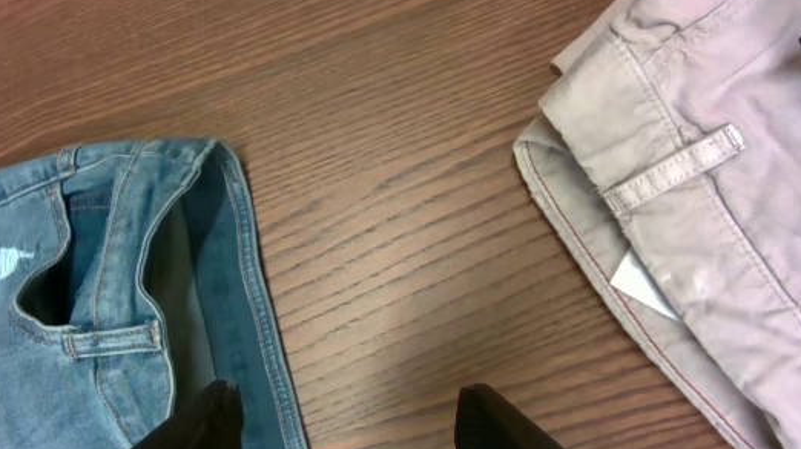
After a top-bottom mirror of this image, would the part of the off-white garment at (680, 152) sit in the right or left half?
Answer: right
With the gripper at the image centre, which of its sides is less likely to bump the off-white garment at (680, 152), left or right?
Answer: left
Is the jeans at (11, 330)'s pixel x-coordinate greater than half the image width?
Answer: no
